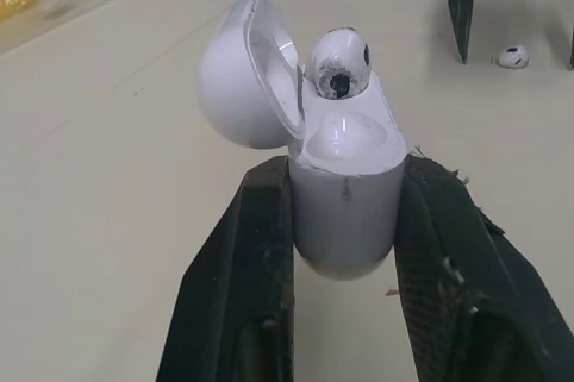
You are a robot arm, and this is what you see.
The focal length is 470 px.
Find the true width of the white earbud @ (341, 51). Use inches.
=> About 0.4 inches, judging by the image.
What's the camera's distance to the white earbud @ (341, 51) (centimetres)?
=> The white earbud @ (341, 51) sits about 8.7 centimetres away.
